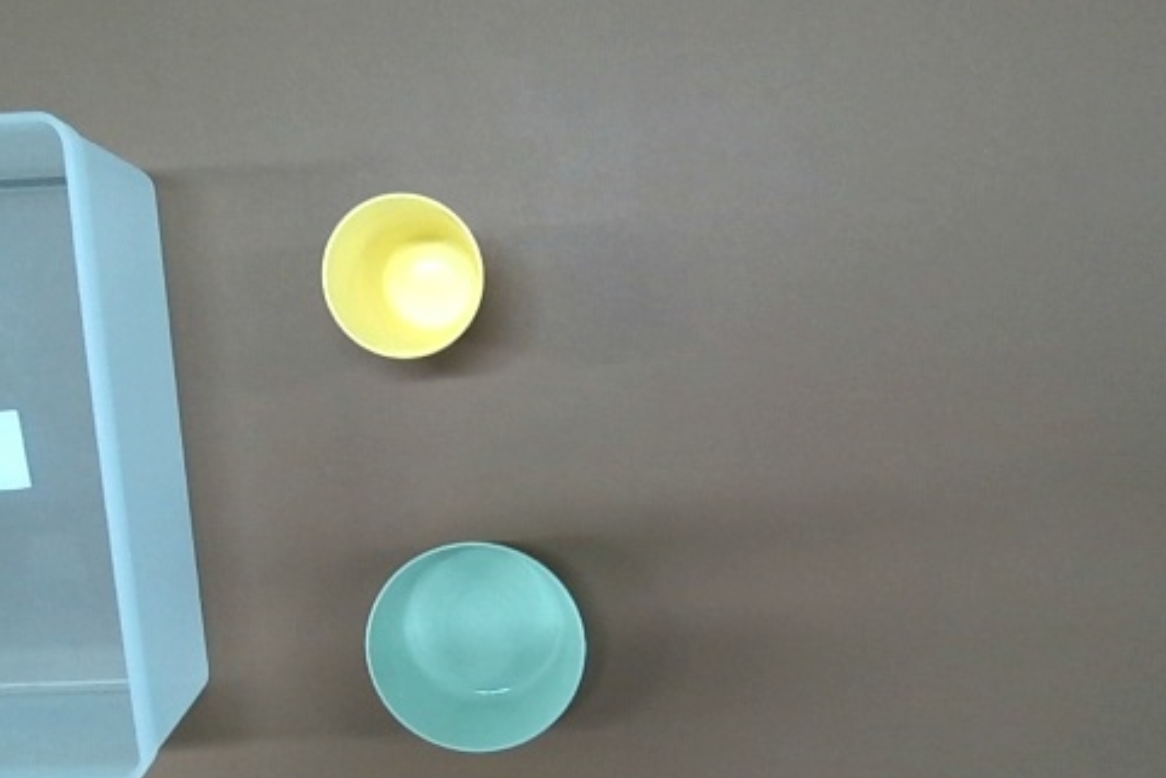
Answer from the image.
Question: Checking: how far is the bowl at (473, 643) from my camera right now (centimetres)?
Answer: 55.9

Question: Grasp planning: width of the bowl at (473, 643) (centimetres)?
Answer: 12.3

